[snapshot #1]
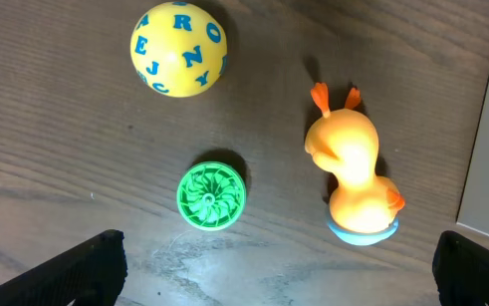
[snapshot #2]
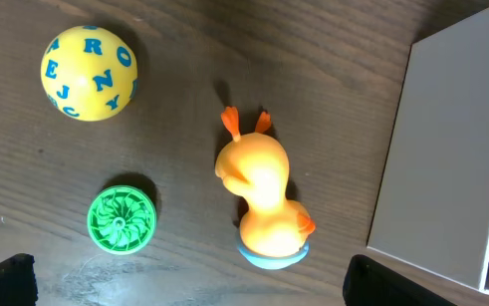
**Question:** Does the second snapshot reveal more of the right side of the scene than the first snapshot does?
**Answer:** yes

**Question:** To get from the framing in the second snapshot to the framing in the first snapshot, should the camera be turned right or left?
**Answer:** left

